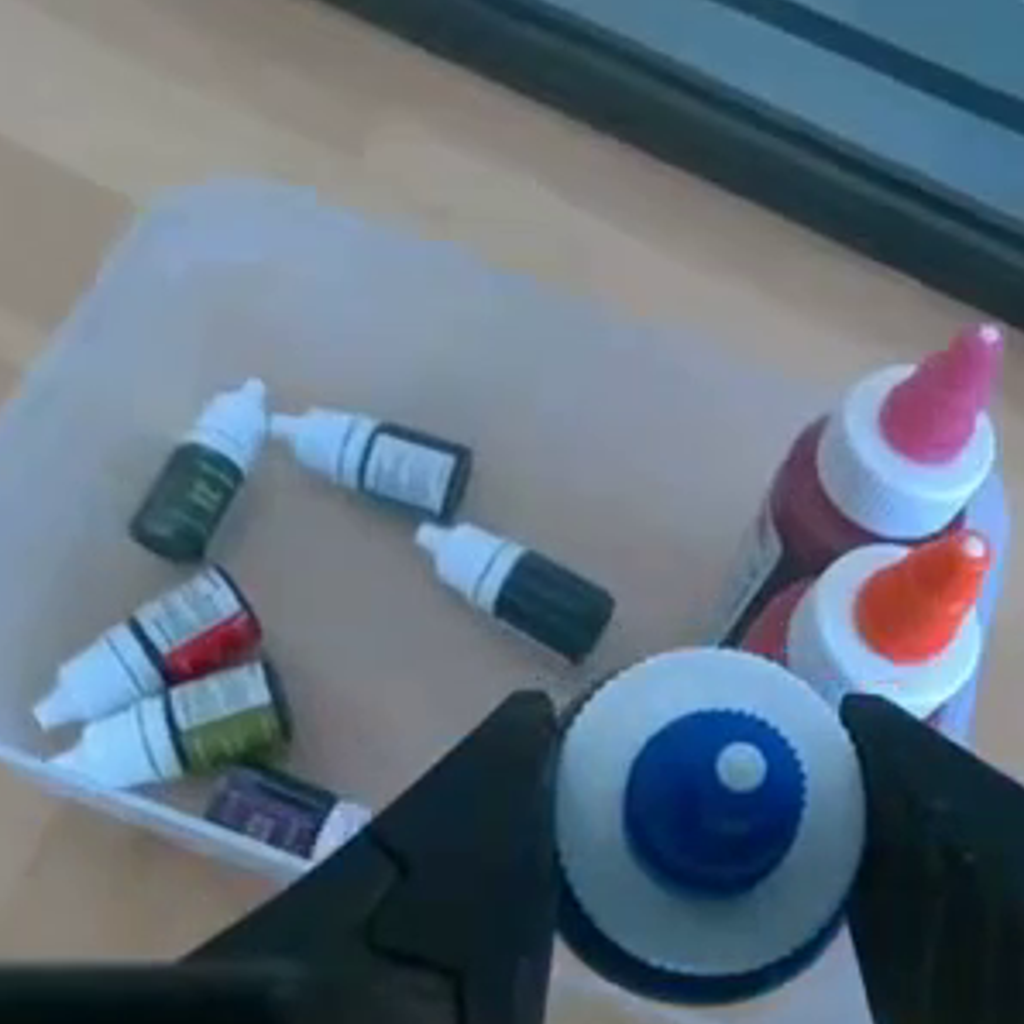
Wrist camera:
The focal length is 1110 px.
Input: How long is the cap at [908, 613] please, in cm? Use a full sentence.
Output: Measured along its longest side, the cap at [908, 613] is about 2.5 cm.
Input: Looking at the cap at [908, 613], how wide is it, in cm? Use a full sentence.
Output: From the image, the width of the cap at [908, 613] is estimated at 1.4 cm.
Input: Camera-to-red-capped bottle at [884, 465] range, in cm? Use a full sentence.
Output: From the lens, the red-capped bottle at [884, 465] is about 18.9 cm away.
